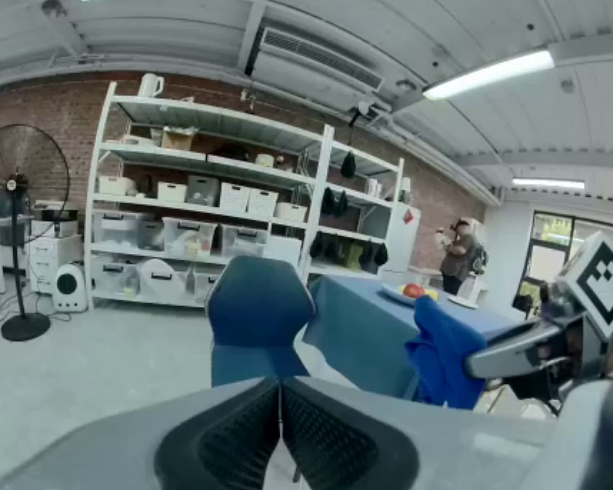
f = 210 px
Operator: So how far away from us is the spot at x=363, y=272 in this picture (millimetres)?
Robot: About 2587 mm
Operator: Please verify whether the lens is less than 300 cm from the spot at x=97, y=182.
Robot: Yes
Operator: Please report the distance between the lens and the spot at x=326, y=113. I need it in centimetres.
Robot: About 280.7 cm
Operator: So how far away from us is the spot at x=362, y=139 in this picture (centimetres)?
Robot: About 314.8 cm
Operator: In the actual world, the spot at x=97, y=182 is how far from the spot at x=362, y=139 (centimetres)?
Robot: About 331.2 cm
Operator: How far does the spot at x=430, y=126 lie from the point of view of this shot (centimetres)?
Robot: About 314.9 cm
